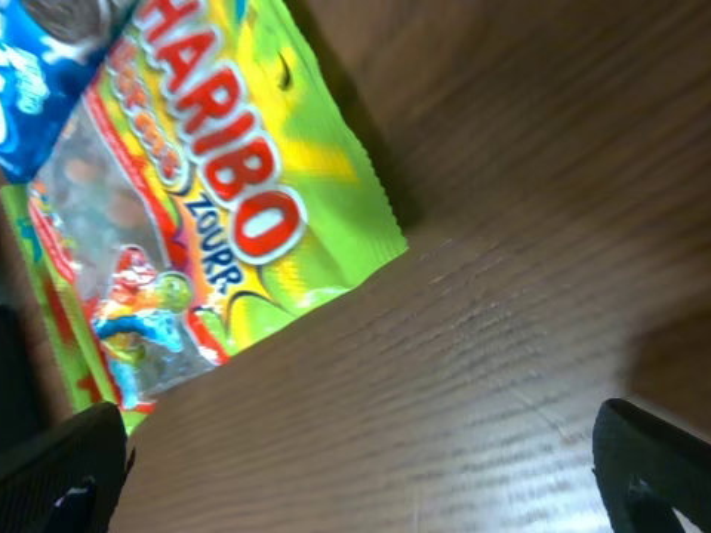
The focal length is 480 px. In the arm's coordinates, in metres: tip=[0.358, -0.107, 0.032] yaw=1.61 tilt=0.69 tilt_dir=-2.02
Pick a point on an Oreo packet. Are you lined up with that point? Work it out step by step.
Oreo packet: pixel (46, 36)
Where the gripper would land if it went straight down: (446, 378)
Error right in the picture ≈ -0.145 m
Error up in the picture ≈ 0.106 m
Picture right, in the arm's axes = (cos(yaw), sin(yaw)) = (cos(1.61), sin(1.61)) = (-0.039, 0.999)
Picture up, in the arm's axes = (-sin(yaw), cos(yaw)) = (-0.999, -0.039)
Move = error right · picture right + error up · picture up = -0.145 · (-0.039, 0.999) + 0.106 · (-0.999, -0.039) = (-0.100, -0.149) m
Target = tip + move = (0.358, -0.107) + (-0.100, -0.149) = (0.258, -0.256) m
Length of the move = √((-0.100)² + (-0.149)²) = 0.179 m
Lined up (within 0.02 m)? 0.179 ≥ 0.02, so no
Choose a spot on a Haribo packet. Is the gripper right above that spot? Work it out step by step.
Haribo packet: pixel (214, 219)
Where the gripper would land if it went straight down: (446, 378)
Error right in the picture ≈ -0.074 m
Error up in the picture ≈ 0.041 m
Picture right, in the arm's axes = (cos(yaw), sin(yaw)) = (cos(1.61), sin(1.61)) = (-0.039, 0.999)
Picture up, in the arm's axes = (-sin(yaw), cos(yaw)) = (-0.999, -0.039)
Move = error right · picture right + error up · picture up = -0.074 · (-0.039, 0.999) + 0.041 · (-0.999, -0.039) = (-0.038, -0.076) m
Target = tip + move = (0.358, -0.107) + (-0.038, -0.076) = (0.320, -0.183) m
Length of the move = √((-0.038)² + (-0.076)²) = 0.085 m
Lined up (within 0.02 m)? 0.085 ≥ 0.02, so no
